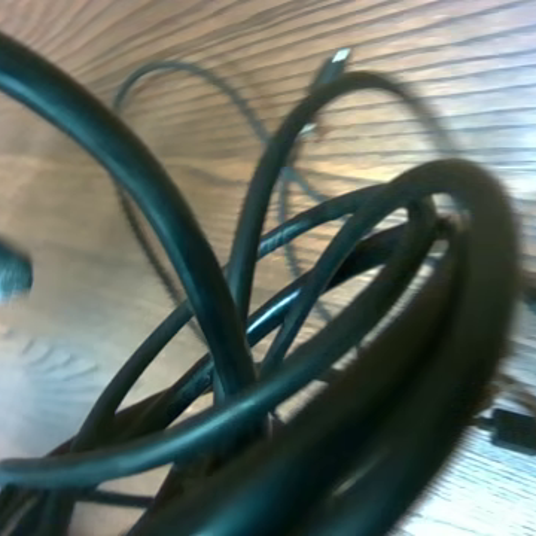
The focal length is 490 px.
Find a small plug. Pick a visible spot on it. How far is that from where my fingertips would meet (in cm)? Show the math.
Where the fingertips would meet: pixel (255, 442), depth ~ 9.5 cm
Small plug: pixel (530, 436), depth ~ 20.3 cm
Ahead = object depth - fingertip depth = 20.3 - 9.5 = 10.8 cm
Right of the fingertips ~ 11.6 cm
Down from the fingertips ~ 3.8 cm
Straight-line distance = sqrt(ahead**2 + right**2 + down**2) = sqrt(10.8**2 + 11.6**2 + 3.8**2) = 16.3 cm
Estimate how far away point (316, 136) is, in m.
0.252
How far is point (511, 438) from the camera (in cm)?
20.5
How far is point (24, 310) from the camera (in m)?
0.441
